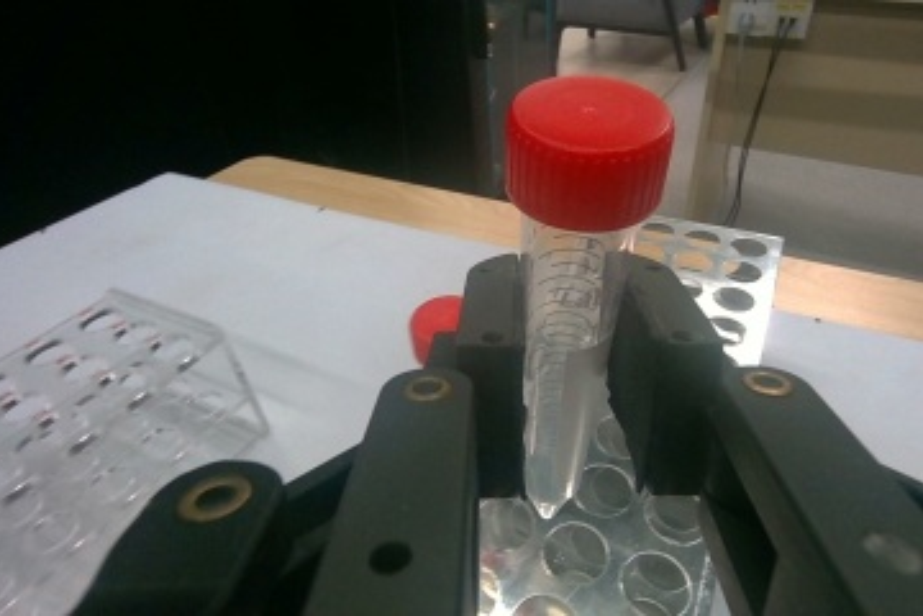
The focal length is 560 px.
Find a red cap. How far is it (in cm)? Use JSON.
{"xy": [588, 121], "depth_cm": 5.8}
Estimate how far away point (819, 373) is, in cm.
31.9
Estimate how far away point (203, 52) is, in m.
1.00
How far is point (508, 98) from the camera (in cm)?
170.6
